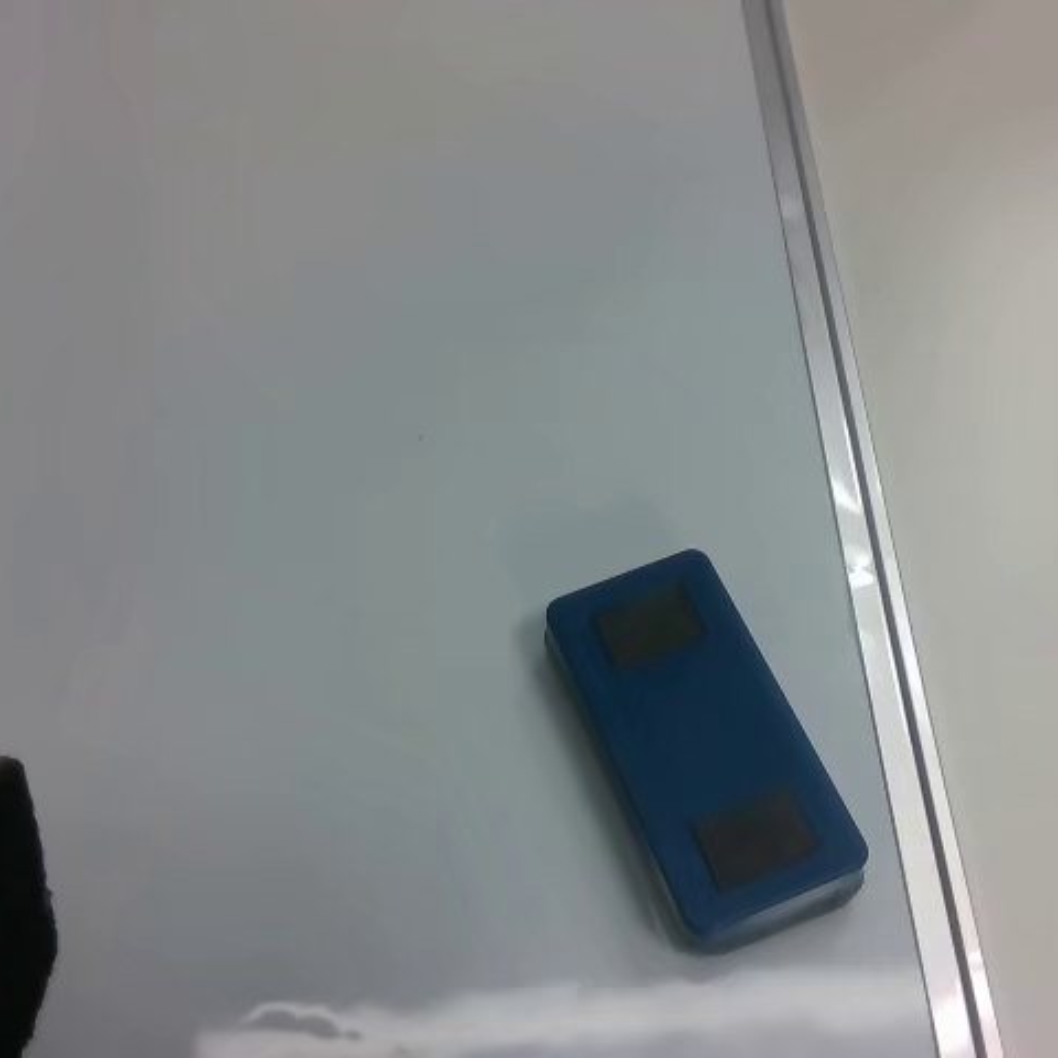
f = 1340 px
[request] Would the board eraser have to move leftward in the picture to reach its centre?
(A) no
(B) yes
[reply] B
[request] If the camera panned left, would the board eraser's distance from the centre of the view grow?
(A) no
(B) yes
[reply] B
